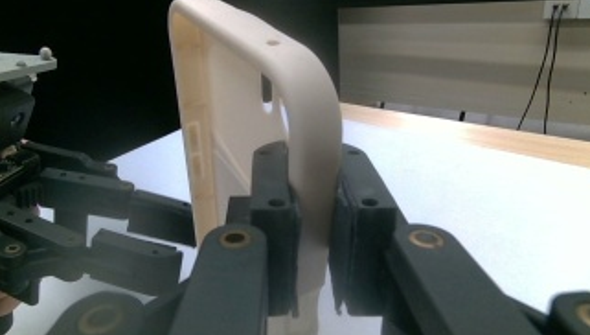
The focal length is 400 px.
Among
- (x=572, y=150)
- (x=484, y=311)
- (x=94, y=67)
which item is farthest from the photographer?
(x=94, y=67)

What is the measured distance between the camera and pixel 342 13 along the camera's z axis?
1674 mm

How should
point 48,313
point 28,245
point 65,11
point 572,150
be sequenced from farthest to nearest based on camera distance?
1. point 65,11
2. point 572,150
3. point 48,313
4. point 28,245

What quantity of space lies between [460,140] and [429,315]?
47.6 centimetres

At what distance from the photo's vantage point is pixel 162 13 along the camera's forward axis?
4.545ft

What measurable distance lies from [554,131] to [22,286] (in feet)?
5.25

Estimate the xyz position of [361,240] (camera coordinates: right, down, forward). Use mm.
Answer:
(13, 14, 79)

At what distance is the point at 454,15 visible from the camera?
1.41m

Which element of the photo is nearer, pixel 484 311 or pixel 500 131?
pixel 484 311

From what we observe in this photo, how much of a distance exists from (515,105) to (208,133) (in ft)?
4.86

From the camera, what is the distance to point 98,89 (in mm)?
1283

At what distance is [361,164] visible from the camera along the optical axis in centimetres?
9.5

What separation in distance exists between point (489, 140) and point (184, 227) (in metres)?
0.40

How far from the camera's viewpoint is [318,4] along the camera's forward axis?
1.36 meters

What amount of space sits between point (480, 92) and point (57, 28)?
1442 millimetres

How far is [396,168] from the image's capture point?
0.42 meters

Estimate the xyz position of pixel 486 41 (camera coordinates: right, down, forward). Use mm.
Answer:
(654, -434, 1392)

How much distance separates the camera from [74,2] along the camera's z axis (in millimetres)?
1158

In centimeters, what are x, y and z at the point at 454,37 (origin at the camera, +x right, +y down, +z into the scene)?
(57.0, -46.6, 144.6)

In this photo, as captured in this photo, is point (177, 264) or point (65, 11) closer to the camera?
point (177, 264)

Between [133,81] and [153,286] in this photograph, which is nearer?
[153,286]

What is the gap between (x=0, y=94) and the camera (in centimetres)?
18.8

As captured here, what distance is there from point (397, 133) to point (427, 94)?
1.22 m
